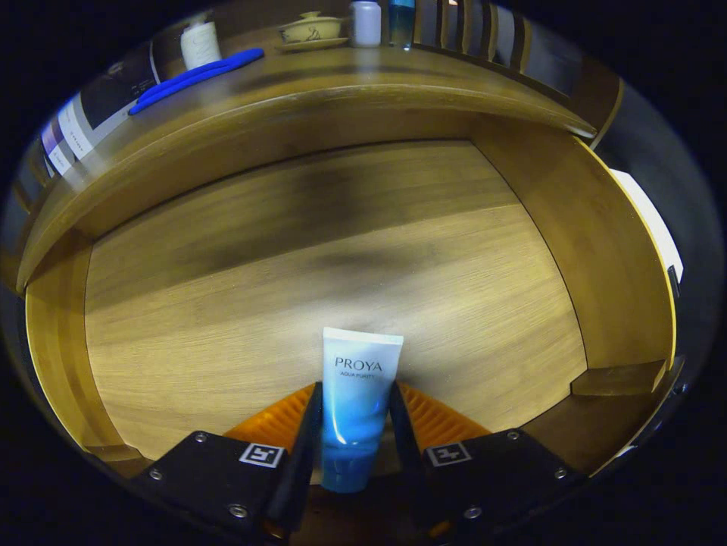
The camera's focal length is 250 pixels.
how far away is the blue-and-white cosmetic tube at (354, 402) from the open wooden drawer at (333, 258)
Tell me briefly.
Estimated: 0.112 m.
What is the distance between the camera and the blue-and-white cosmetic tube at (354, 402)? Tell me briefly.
The camera is 0.121 m from the blue-and-white cosmetic tube at (354, 402).
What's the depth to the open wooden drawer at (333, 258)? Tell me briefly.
Somewhere near 0.178 m.
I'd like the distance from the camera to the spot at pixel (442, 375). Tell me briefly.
The depth is 0.147 m.
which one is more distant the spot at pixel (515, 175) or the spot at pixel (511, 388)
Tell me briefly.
The spot at pixel (515, 175), by depth.
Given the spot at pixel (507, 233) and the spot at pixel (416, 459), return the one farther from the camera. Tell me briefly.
The spot at pixel (507, 233) is the farther one.
